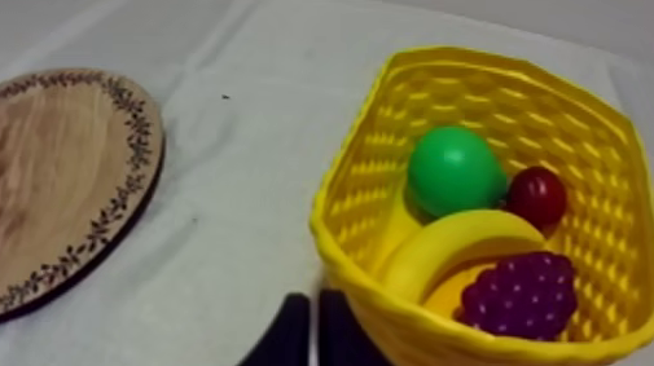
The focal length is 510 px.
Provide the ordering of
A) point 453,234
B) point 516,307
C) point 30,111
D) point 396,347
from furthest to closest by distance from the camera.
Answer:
point 30,111, point 453,234, point 516,307, point 396,347

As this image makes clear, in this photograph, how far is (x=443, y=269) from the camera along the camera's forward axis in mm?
306

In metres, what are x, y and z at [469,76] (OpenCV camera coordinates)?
(0.099, -0.074, 0.336)

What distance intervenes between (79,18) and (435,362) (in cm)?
59.5

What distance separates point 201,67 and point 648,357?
0.468m

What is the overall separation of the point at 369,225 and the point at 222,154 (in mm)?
148

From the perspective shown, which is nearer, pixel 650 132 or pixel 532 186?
pixel 532 186

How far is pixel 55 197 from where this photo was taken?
35.3cm

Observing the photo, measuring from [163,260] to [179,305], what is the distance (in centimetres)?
3.8

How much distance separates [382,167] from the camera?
12.80 inches

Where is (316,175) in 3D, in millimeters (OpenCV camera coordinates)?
(-8, -6, 386)

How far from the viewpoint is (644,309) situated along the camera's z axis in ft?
0.683

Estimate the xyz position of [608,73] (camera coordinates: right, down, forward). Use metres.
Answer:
(0.344, -0.137, 0.538)

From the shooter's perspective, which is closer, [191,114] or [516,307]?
[516,307]

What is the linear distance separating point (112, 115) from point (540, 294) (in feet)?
1.221

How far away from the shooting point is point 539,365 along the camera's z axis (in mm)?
181

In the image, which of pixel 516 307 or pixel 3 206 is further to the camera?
pixel 3 206

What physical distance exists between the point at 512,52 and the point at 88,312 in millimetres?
505

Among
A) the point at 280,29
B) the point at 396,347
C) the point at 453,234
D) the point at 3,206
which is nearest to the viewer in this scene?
the point at 396,347

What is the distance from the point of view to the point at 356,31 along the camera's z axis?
21.73 inches

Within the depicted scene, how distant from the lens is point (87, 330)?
27.9cm

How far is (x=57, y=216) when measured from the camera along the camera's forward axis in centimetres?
33.9

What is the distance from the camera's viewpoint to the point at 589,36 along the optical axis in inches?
22.32
